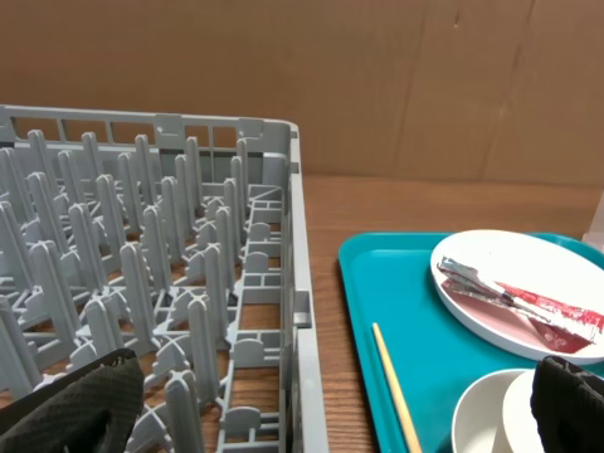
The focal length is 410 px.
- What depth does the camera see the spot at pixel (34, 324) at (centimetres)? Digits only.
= 32
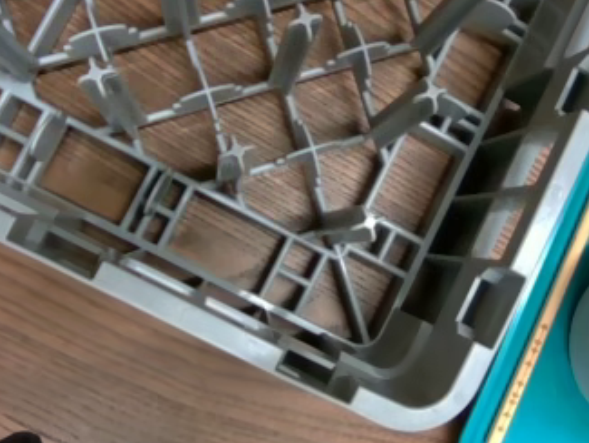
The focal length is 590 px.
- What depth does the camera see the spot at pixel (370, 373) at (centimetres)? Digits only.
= 24
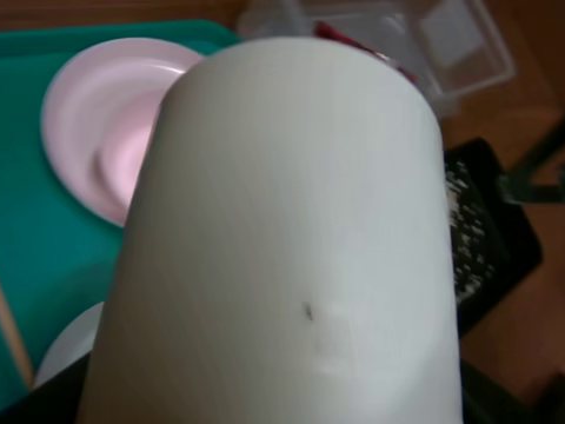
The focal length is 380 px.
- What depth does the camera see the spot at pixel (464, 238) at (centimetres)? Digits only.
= 51
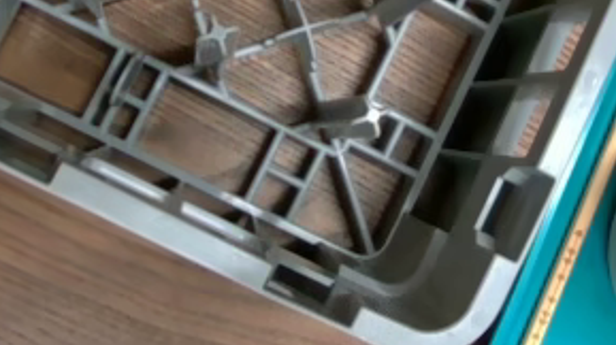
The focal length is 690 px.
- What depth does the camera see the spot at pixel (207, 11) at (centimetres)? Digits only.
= 29
